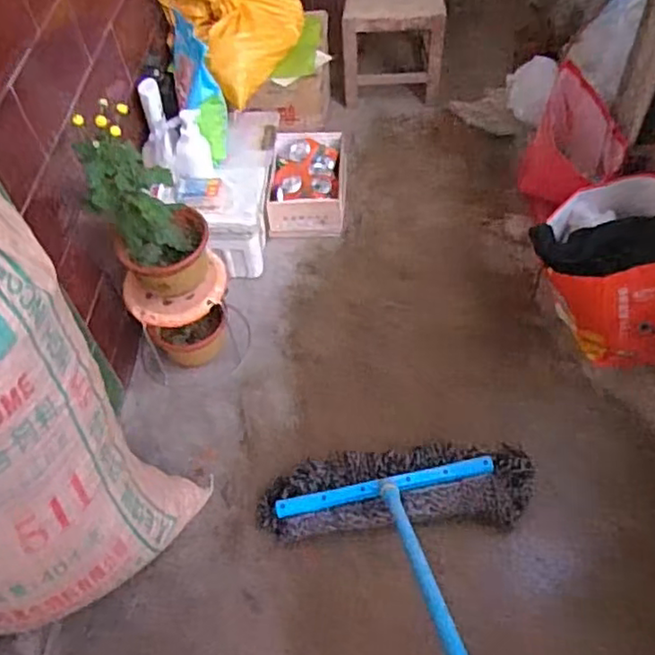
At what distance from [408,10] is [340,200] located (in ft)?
1.809

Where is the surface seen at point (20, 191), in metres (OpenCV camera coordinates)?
(-0.472, -0.209, 0.993)

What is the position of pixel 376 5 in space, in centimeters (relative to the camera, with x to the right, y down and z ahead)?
(12.9, -84.8, 173.3)

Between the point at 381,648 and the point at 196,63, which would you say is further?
the point at 196,63

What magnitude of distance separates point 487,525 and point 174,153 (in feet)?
3.339

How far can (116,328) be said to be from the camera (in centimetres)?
141.1

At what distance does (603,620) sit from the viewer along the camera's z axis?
45.90 inches

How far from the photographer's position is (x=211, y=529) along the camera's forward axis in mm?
1258

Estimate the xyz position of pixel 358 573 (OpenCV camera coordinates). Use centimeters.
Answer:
(5.8, 45.6, 119.1)

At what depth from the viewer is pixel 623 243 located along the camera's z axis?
4.605 feet

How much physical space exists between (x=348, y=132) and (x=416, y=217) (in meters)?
0.329

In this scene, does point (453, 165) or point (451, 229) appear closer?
point (451, 229)

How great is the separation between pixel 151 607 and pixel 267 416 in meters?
0.438

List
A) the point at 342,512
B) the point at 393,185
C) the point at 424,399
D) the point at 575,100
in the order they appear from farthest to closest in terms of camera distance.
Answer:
the point at 393,185, the point at 575,100, the point at 424,399, the point at 342,512

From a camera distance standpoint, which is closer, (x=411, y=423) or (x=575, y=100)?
(x=411, y=423)

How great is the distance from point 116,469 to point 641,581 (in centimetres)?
96.1

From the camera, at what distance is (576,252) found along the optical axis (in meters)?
1.429

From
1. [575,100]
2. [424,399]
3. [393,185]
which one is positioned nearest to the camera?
[424,399]

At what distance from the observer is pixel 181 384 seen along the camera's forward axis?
1.440 meters

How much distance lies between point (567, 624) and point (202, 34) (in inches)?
57.40

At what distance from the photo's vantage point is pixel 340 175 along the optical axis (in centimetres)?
171.0

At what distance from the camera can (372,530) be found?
48.18 inches

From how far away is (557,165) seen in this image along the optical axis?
5.159 feet
